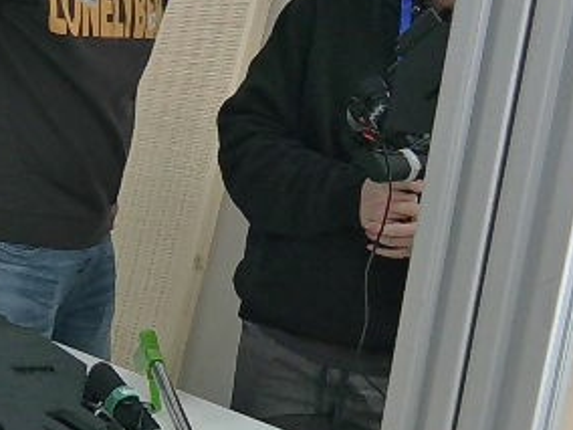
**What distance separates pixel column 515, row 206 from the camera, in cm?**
Pixel column 515, row 206 sits about 35.6 cm away.

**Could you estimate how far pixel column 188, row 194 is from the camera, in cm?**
Pixel column 188, row 194 sits about 275.8 cm away.

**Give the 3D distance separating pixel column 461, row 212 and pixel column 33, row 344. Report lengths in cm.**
It's about 62.9 cm.

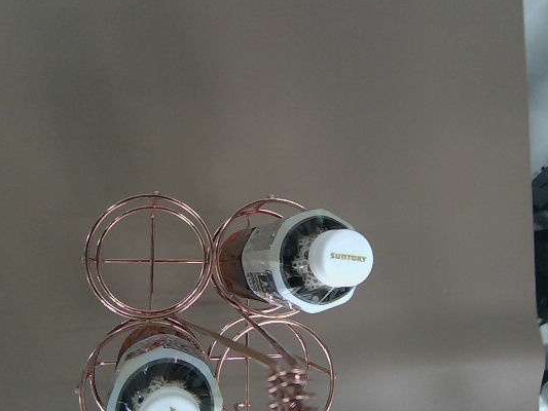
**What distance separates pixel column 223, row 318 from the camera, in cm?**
Pixel column 223, row 318 sits about 51.0 cm away.

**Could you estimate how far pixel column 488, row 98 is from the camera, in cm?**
Pixel column 488, row 98 sits about 58.9 cm away.

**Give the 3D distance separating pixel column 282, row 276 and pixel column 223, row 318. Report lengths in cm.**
It's about 24.3 cm.

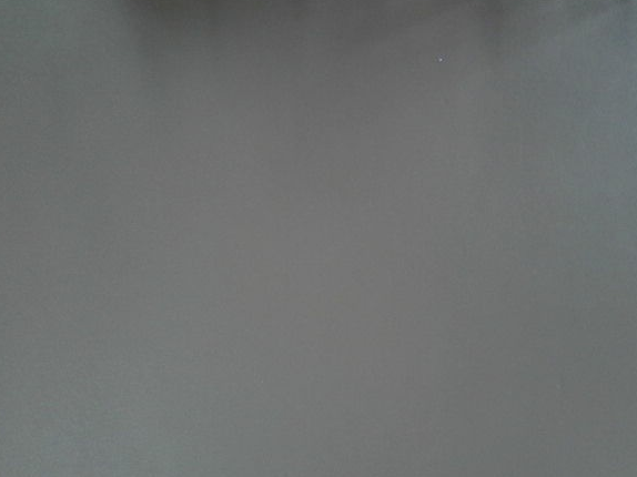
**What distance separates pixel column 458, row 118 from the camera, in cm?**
Pixel column 458, row 118 sits about 34.8 cm away.

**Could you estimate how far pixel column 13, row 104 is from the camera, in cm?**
Pixel column 13, row 104 sits about 34.9 cm away.

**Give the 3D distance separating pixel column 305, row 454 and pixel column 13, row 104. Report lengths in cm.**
It's about 31.0 cm.

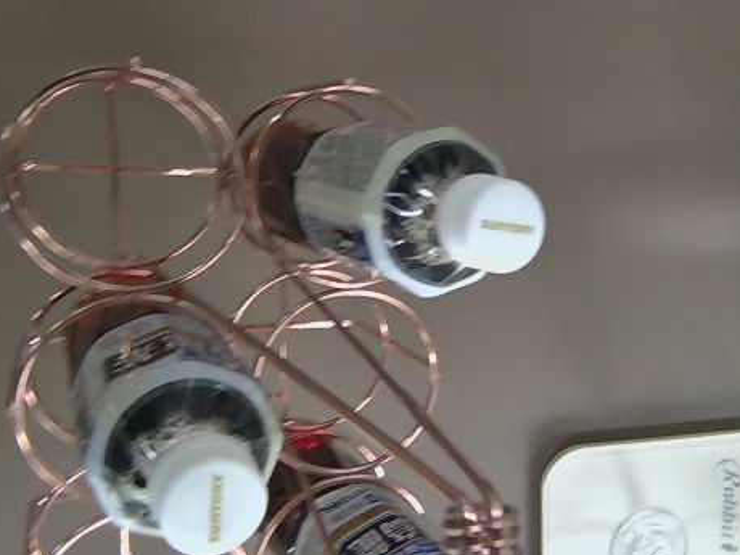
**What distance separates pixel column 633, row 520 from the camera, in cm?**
Pixel column 633, row 520 sits about 61.0 cm away.

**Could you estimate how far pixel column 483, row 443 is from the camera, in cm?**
Pixel column 483, row 443 sits about 58.1 cm away.

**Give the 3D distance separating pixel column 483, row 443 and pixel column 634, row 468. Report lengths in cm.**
It's about 13.4 cm.

